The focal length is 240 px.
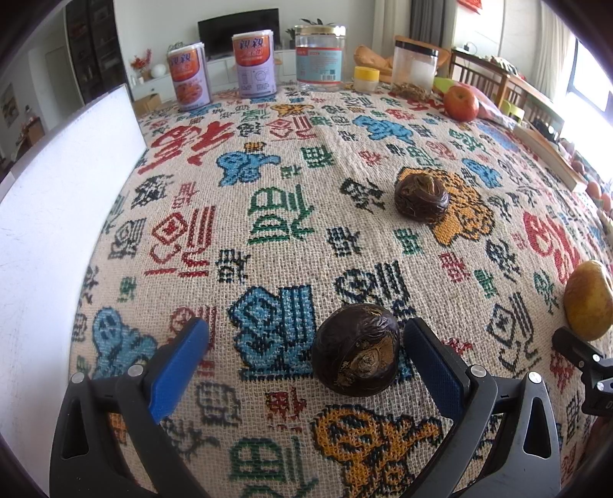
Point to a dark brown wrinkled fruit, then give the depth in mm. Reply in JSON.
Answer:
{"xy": [356, 348], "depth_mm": 80}

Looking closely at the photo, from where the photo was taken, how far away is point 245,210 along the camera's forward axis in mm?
161

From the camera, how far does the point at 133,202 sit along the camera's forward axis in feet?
0.57

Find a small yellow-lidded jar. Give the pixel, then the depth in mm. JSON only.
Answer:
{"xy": [365, 78], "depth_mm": 319}

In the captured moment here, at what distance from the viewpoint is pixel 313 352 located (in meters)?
0.09

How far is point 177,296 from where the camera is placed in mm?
122

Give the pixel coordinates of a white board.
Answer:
(56, 213)

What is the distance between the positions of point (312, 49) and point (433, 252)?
0.36 metres

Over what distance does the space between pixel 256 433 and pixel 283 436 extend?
0.48 inches

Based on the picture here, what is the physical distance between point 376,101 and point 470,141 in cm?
16.1

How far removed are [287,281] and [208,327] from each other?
0.05m

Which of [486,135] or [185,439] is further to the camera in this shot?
[486,135]

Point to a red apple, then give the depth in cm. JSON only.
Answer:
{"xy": [461, 102], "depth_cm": 26.3}

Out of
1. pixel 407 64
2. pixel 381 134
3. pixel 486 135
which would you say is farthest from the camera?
pixel 407 64

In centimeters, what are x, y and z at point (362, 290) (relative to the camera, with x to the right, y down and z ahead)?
(3.2, 2.0, 12.3)

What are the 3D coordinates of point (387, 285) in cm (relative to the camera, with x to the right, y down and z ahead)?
(4.7, 1.8, 12.4)

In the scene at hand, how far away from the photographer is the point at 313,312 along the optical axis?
11.7cm

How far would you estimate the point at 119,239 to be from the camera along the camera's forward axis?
0.489ft

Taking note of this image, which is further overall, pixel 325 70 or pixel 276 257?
pixel 325 70

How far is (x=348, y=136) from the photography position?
227 millimetres

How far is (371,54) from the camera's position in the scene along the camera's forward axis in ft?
4.53
